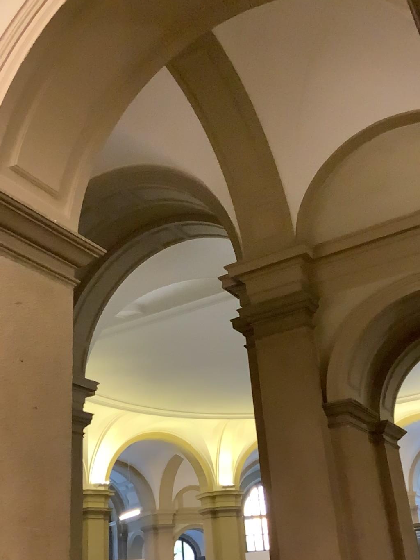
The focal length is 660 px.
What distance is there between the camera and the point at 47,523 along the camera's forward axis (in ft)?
7.65

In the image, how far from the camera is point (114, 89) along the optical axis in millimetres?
3036

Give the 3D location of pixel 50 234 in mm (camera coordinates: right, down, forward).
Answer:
(-680, -194, 2794)

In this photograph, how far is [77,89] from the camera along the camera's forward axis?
9.55ft

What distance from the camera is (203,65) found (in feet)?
9.91

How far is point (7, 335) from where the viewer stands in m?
2.48

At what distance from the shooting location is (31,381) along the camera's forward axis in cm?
250

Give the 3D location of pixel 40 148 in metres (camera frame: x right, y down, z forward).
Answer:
(-0.73, -0.56, 2.84)

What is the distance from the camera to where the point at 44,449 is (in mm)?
2431

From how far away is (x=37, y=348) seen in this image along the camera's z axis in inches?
102

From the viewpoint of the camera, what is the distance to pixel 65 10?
2674 millimetres

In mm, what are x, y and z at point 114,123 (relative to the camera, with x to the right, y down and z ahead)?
(-451, -737, 3135)
